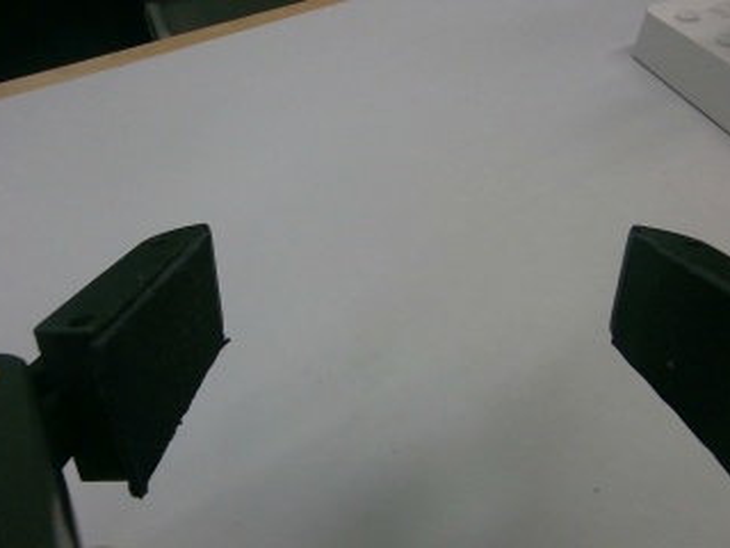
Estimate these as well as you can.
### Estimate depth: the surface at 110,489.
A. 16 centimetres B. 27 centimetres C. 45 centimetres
A.

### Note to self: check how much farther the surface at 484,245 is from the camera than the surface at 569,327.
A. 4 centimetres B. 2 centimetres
A.

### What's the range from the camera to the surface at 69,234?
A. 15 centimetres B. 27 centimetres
B.

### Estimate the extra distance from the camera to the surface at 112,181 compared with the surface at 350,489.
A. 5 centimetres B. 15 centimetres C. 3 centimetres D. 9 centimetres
B.

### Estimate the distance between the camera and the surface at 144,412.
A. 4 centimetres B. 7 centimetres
B.

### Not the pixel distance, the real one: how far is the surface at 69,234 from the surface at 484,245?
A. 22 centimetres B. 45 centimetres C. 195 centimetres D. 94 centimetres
A.

